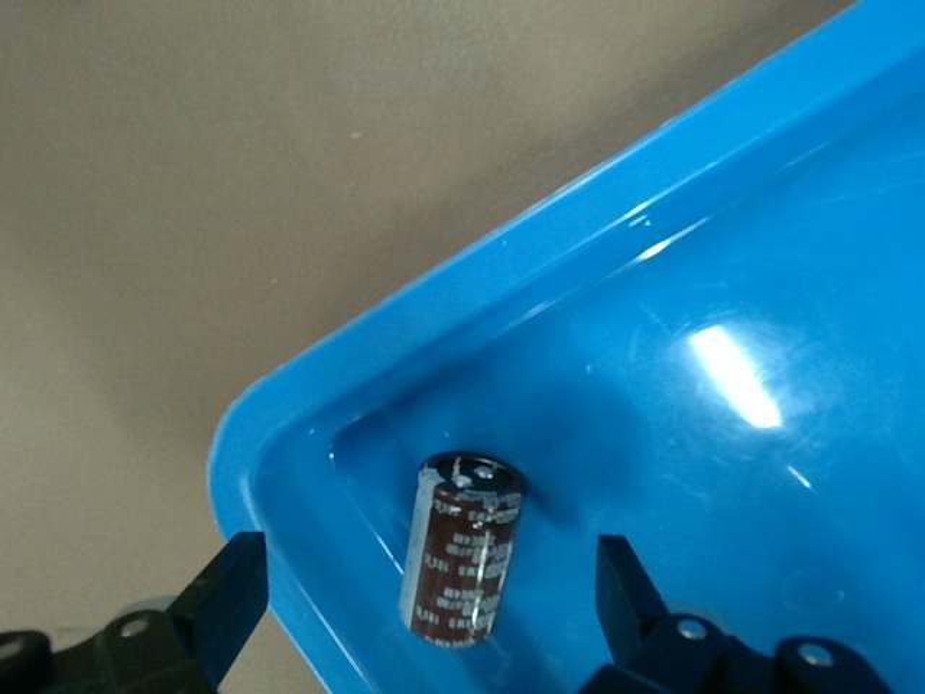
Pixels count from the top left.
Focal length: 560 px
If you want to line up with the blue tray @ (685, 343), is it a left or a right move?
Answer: right
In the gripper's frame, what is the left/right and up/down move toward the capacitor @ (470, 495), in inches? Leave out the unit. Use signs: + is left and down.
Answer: (-0.4, -1.1)
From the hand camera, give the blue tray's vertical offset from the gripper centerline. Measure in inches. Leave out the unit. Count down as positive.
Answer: -2.6
